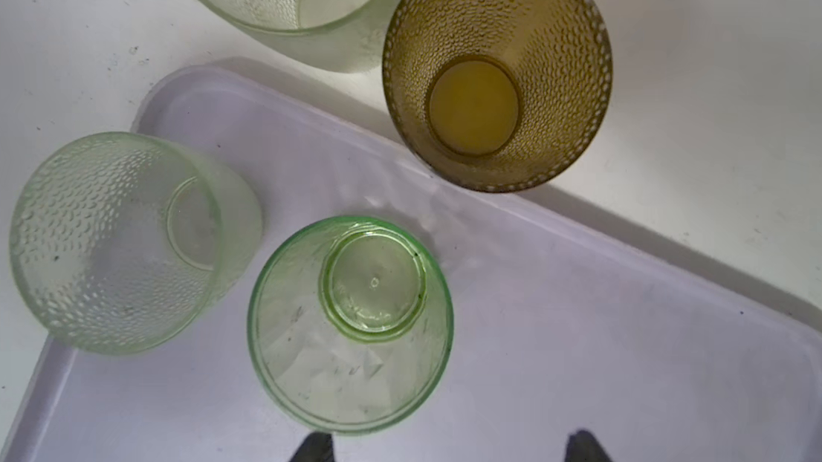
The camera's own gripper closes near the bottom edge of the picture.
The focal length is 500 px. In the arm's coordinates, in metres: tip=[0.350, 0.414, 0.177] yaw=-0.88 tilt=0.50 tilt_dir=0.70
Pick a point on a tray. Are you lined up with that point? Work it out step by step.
Tray: at (598, 340)
Where the gripper would land: (446, 329)
Gap right in the image ≈ 0.078 m
Gap up in the image ≈ -0.026 m
Image right, in the arm's axes = (cos(yaw), sin(yaw)) = (cos(-0.88), sin(-0.88)) = (0.637, -0.771)
Image up, in the arm's axes = (-sin(yaw), cos(yaw)) = (0.771, 0.637)
Move = gap right · image right + gap up · image up = 0.078 · (0.637, -0.771) + (-0.026) · (0.771, 0.637) = (0.030, -0.077) m
Goal = tip + move = (0.350, 0.414) + (0.030, -0.077) = (0.380, 0.337) m
Length of the move = √(0.030² + (-0.077)²) = 0.083 m
Lined up (within 0.02 m)? 0.083 ≥ 0.02, so no
